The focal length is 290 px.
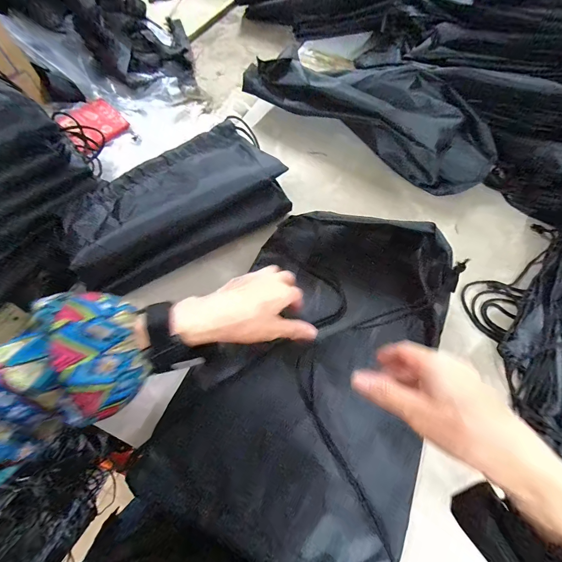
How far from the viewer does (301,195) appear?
1.566ft

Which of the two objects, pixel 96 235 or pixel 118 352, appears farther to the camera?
pixel 96 235

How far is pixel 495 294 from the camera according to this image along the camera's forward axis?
39.8 centimetres

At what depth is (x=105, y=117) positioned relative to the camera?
544 millimetres

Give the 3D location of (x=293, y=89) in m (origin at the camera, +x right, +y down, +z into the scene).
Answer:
(0.021, -0.312, 0.476)

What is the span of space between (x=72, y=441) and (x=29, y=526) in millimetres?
138

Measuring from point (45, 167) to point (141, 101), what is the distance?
0.919ft

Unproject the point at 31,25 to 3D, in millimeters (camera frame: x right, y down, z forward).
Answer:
(-435, -445, 529)

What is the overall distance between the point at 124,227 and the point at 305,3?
2.129ft

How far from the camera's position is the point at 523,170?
451 millimetres

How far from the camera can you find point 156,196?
385 mm

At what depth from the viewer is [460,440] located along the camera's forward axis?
180 millimetres

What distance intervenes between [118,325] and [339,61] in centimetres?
72.9

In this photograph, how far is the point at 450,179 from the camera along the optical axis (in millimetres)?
465

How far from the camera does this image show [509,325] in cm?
37.3

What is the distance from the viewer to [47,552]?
52.1 centimetres

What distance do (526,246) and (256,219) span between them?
0.423m

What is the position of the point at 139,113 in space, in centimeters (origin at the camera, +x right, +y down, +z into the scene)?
(-27.3, -32.3, 57.4)

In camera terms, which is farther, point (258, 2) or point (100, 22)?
point (258, 2)

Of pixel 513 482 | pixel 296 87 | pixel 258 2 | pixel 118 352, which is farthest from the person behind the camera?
pixel 258 2

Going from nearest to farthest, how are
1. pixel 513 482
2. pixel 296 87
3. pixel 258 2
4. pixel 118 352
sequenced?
pixel 513 482 → pixel 118 352 → pixel 296 87 → pixel 258 2

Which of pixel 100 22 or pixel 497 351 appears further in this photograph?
pixel 100 22

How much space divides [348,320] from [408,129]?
1.004ft
